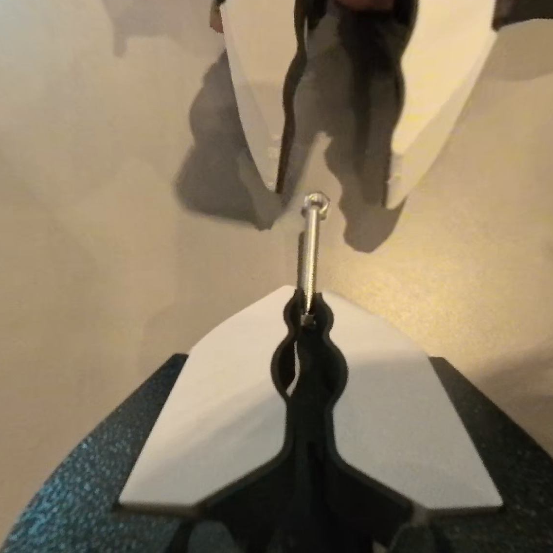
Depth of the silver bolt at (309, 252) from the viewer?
It's about 5.8 inches away.
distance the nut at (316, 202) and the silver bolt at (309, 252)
1.0 inches
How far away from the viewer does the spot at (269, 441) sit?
That's 2.8 inches.
